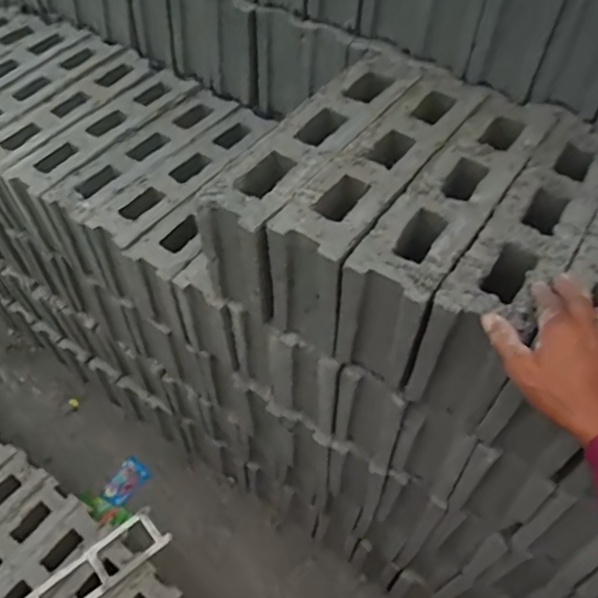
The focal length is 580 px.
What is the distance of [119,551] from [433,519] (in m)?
0.621

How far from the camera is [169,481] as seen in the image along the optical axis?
1568 millimetres

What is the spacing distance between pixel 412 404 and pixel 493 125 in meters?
0.384

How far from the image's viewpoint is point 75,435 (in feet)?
5.326

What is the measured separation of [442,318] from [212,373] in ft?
1.899

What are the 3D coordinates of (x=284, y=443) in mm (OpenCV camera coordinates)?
(-25, 255, 1016)

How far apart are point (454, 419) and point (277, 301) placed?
0.269 meters

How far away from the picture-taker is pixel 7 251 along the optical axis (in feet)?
4.290

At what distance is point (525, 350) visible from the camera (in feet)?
1.670

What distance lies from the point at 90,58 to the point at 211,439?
0.869 meters

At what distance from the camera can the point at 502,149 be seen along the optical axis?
2.423 feet

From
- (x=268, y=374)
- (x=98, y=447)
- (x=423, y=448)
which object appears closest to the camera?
(x=423, y=448)

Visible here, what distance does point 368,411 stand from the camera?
2.660 ft

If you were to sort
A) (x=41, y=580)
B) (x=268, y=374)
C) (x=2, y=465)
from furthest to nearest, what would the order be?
(x=2, y=465) > (x=41, y=580) > (x=268, y=374)

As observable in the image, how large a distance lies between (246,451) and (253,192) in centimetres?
76.1

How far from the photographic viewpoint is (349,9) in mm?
896

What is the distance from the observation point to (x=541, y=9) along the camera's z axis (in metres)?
0.721

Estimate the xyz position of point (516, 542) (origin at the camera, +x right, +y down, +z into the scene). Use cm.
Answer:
(30.6, 34.2, 80.9)

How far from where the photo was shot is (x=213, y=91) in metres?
1.167

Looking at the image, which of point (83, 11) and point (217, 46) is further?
point (83, 11)

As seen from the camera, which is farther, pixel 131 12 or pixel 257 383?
pixel 131 12

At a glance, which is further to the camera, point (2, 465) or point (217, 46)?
point (2, 465)

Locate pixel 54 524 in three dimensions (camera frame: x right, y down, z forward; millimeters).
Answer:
(-493, 454, 1160)
